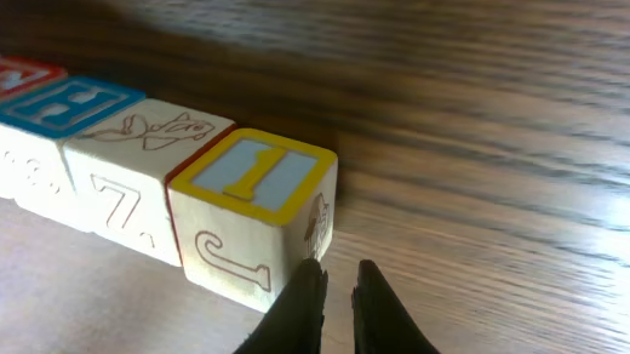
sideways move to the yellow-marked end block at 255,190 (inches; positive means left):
+0.7
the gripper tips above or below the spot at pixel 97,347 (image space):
above
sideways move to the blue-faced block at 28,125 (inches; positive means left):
+3.2
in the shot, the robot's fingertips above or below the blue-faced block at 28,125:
below
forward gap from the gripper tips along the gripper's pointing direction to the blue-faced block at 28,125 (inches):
0.8
